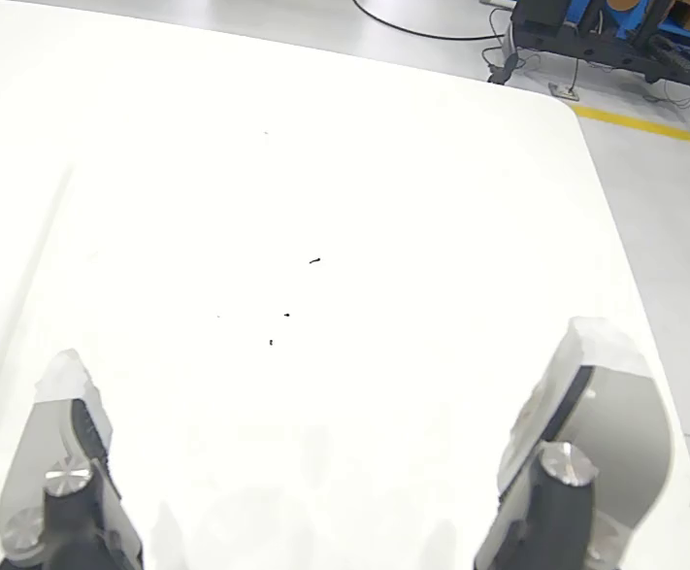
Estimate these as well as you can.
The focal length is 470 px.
Operator: Checking: how far is the point at (682, 249) from my camera right now? (in cm)
Robot: Along the camera's viewing axis, the point at (682, 249) is 152.4 centimetres out.
Operator: Tell me the distance from the camera to the point at (584, 251). (in cm)
Robot: In this image, the depth of the point at (584, 251) is roughly 32.6 centimetres.
Operator: how far past the point at (363, 541) is the point at (513, 354), depth-wise
(in cm)
Robot: Measured from the camera, the point at (513, 354) sits behind the point at (363, 541) by 7.5 centimetres.
Operator: From where this photo was taken, how far away is the point at (310, 296)? (in cm)
Robot: In camera coordinates, the point at (310, 296) has a depth of 26.0 centimetres.
Operator: How far does the point at (407, 193) lie from the point of view of this shot? (in cm)
Robot: Measured from the camera, the point at (407, 193) is 33.1 centimetres away.
